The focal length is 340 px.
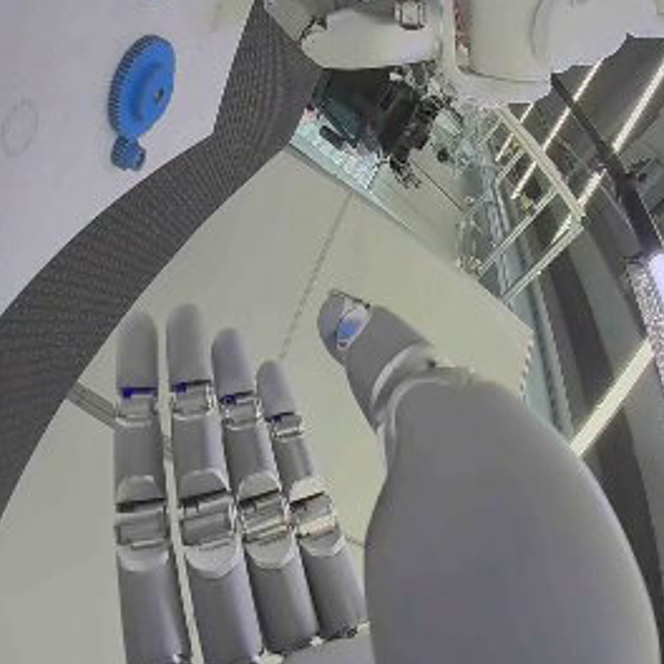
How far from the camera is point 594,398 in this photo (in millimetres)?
1788

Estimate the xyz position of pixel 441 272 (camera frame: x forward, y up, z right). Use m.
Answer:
(1.211, 0.183, 0.393)

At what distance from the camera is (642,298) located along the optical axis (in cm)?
46.7

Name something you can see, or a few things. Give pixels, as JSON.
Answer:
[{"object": "gear", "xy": [142, 79]}]

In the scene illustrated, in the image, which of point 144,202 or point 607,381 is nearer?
point 144,202

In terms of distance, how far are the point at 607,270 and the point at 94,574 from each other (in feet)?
10.682

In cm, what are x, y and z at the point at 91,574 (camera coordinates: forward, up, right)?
(78.2, -52.5, -75.7)

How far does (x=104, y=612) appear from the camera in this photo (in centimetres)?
76.0

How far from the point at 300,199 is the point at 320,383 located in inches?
20.11

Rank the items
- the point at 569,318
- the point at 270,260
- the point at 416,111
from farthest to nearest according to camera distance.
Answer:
the point at 569,318
the point at 416,111
the point at 270,260

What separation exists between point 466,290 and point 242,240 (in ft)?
2.635

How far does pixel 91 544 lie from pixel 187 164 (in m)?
0.938

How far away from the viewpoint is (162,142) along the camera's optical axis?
0.284 meters

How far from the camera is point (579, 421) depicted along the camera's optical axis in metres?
1.777

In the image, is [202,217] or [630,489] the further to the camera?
[630,489]

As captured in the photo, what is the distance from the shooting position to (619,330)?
182.7cm

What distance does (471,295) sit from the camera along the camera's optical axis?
122.0 centimetres

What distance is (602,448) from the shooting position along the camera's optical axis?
1.601 metres
